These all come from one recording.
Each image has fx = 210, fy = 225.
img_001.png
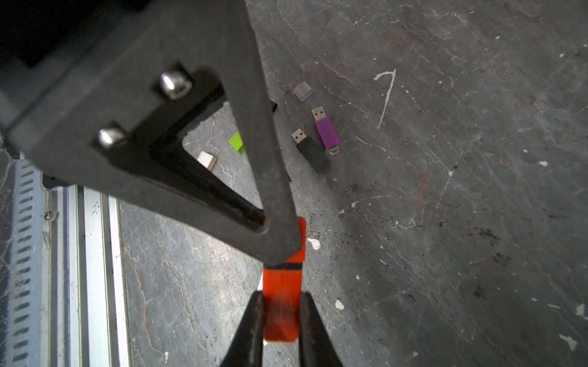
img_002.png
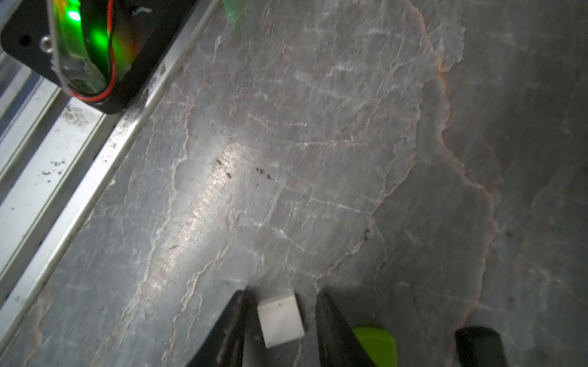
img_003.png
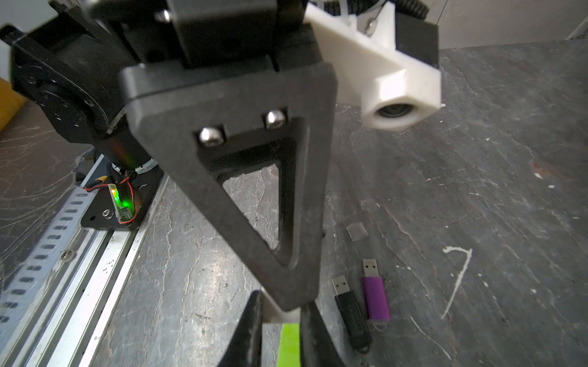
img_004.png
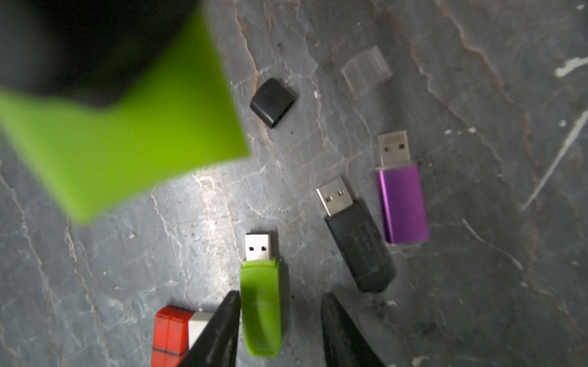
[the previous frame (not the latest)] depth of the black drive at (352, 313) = 0.17 meters
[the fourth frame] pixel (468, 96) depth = 0.09 meters
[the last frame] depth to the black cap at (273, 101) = 0.09 meters
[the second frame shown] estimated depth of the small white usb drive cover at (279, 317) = 0.09 meters
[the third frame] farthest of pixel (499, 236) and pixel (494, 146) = pixel (494, 146)
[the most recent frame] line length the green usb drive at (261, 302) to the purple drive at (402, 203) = 0.07 meters
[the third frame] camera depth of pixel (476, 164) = 0.24 meters
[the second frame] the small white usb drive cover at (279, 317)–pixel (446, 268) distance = 0.08 meters
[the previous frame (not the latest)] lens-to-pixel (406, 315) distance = 0.17 meters
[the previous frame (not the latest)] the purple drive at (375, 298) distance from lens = 0.17 meters
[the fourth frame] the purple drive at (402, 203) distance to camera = 0.09 meters
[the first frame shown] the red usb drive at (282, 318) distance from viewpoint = 0.09 meters
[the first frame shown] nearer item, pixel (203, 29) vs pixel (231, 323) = pixel (203, 29)
